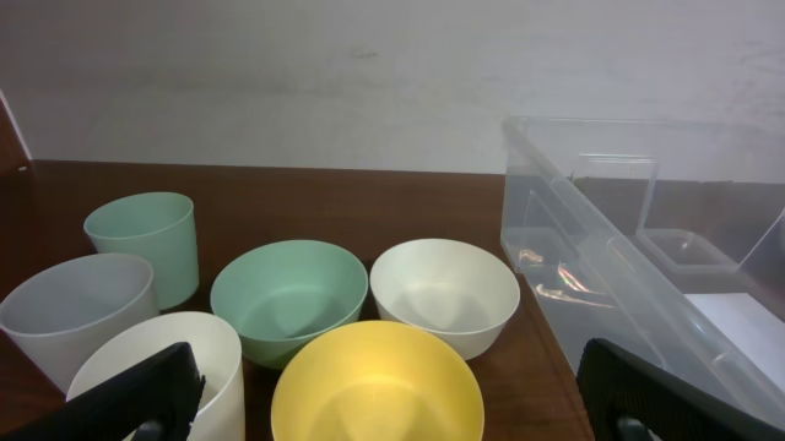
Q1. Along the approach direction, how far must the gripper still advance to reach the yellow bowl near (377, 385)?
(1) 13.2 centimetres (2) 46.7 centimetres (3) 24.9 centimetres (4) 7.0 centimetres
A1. (1) 13.2 centimetres

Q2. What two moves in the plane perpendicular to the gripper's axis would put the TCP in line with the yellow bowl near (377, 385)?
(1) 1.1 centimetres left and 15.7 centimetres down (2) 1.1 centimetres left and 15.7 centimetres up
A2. (1) 1.1 centimetres left and 15.7 centimetres down

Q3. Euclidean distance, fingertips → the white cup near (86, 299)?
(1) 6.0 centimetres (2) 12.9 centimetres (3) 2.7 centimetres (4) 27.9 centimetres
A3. (4) 27.9 centimetres

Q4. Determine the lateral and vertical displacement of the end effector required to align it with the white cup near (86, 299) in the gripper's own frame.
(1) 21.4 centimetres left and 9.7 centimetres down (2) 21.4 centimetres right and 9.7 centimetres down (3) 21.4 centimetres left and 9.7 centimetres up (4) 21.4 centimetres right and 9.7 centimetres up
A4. (1) 21.4 centimetres left and 9.7 centimetres down

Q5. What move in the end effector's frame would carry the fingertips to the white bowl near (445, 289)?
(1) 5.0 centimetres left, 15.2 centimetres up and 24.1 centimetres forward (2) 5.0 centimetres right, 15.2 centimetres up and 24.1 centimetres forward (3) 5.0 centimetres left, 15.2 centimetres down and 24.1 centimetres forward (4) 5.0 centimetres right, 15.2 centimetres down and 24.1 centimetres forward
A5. (4) 5.0 centimetres right, 15.2 centimetres down and 24.1 centimetres forward

